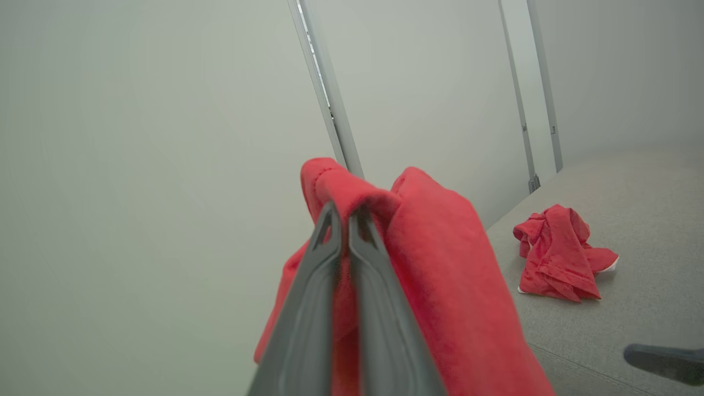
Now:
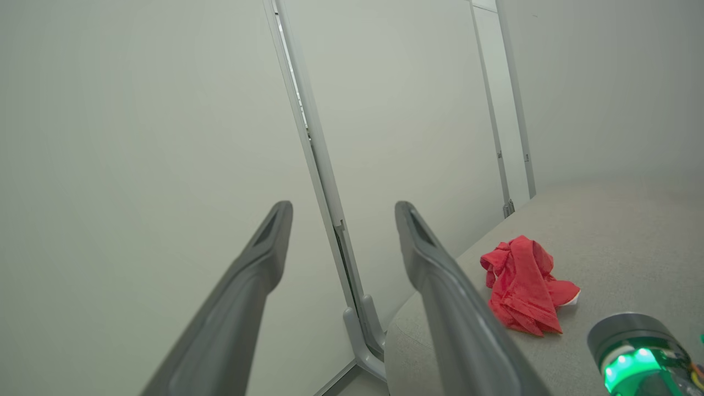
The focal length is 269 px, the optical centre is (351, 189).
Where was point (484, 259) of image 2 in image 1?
[517, 229]
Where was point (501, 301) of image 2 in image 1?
[537, 269]
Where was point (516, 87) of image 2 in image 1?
[542, 54]
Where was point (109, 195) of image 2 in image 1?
[148, 179]
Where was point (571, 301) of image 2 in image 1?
[609, 267]
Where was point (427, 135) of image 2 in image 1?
[449, 109]
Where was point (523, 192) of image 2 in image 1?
[549, 165]
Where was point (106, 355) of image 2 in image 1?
[155, 329]
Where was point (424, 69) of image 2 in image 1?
[445, 40]
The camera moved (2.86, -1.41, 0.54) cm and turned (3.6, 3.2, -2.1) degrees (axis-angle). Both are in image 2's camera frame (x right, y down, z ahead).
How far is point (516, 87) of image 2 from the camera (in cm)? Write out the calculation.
Same point in image 1: (542, 54)
Lens distortion: small
Without the rotation = (542, 54) rotated by (-3.6, -3.2, 2.1) degrees = (520, 85)
Shift in x = 520 - 516 = 4 px, too small to triangulate
Depth ≈ 116.3 cm
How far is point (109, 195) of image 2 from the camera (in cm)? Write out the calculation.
Same point in image 1: (148, 179)
Lens distortion: too large to triangulate
Depth ≈ 48.7 cm
